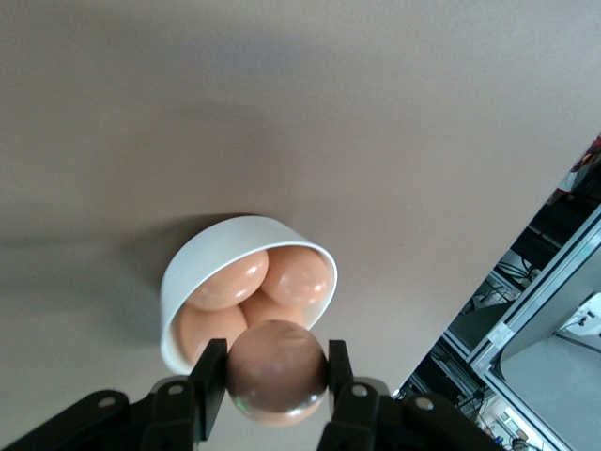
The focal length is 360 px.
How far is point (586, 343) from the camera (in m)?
1.487
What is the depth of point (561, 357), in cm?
141.8
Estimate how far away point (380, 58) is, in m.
0.217
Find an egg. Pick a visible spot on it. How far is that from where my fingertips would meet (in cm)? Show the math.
Where the fingertips would meet: pixel (278, 359), depth ≈ 16.4 cm
Egg: pixel (232, 284), depth ≈ 20.2 cm
Ahead = object depth - fingertip depth = 20.2 - 16.4 = 3.8 cm
Right of the fingertips ≈ -2.8 cm
Down from the fingertips ≈ -2.8 cm
Straight-line distance = √(ahead² + right² + down²) = √(3.8² + (-2.8)² + (-2.8)²) = 5.5 cm
